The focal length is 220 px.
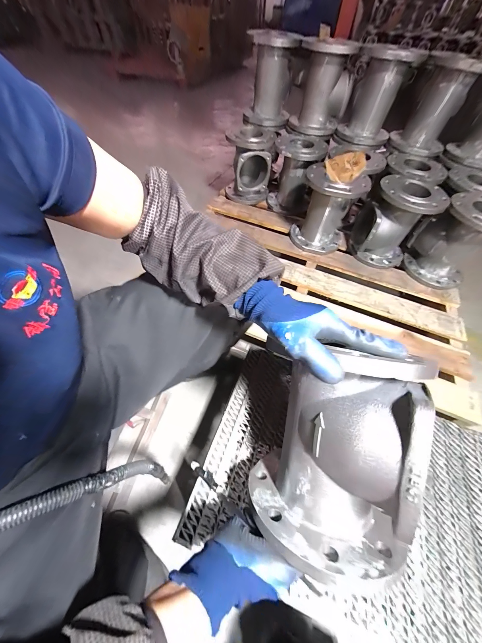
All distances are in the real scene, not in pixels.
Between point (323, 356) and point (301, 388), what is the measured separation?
0.096 metres

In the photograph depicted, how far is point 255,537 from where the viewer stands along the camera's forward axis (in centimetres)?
27.2

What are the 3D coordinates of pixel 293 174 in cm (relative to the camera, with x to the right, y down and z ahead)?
(22.2, -61.8, 93.0)

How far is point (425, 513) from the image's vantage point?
1.342 ft

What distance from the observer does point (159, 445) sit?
0.623 meters

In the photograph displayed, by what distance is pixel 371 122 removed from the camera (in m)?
0.964

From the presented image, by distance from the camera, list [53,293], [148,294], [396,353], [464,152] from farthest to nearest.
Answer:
1. [464,152]
2. [148,294]
3. [396,353]
4. [53,293]

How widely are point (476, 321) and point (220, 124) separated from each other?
2475 millimetres

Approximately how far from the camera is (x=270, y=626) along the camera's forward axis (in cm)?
40.5

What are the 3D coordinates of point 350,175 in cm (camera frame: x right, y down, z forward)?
(36.7, -48.9, 73.7)

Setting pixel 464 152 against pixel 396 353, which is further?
pixel 464 152

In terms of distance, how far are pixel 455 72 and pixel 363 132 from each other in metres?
0.255

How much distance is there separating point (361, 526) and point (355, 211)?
3.801ft

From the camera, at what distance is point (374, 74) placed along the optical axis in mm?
748

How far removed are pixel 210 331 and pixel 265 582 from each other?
302mm

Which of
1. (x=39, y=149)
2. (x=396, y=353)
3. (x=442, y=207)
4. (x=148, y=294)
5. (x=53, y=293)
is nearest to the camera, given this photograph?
(x=39, y=149)

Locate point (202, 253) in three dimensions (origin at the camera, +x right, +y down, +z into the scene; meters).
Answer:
(-0.049, -0.086, 0.277)

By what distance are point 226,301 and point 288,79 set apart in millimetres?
1264

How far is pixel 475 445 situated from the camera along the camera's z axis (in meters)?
0.467

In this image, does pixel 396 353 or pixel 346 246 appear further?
pixel 346 246

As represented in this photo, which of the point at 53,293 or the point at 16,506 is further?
the point at 16,506

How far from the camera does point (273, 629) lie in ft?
1.312

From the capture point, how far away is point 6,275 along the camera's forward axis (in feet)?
0.521
